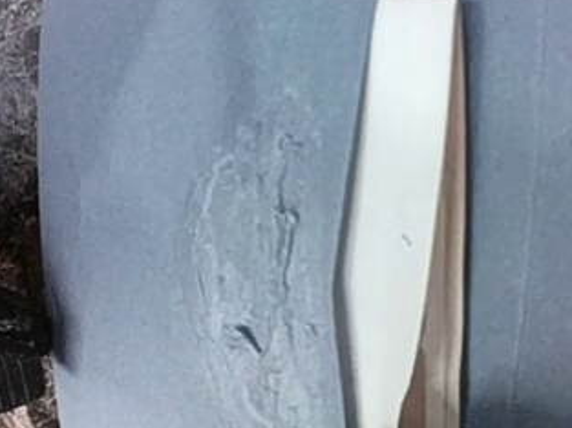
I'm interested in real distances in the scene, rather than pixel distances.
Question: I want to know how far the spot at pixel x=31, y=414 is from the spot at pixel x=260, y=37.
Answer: 0.126 meters

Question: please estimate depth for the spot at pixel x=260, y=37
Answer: 0.099 meters

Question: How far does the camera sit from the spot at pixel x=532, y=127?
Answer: 0.079 meters

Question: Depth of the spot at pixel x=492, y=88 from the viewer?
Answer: 0.081 meters

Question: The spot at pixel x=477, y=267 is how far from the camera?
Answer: 0.085 meters

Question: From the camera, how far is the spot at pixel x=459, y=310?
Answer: 0.088 meters

